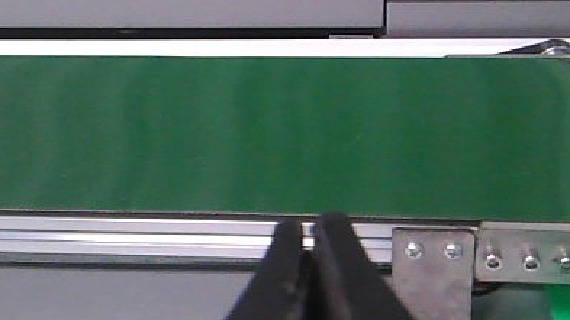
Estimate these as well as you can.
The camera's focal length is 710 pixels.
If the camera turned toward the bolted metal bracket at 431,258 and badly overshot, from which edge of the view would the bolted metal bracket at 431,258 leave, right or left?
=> left
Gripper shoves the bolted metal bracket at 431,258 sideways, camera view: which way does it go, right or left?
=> right
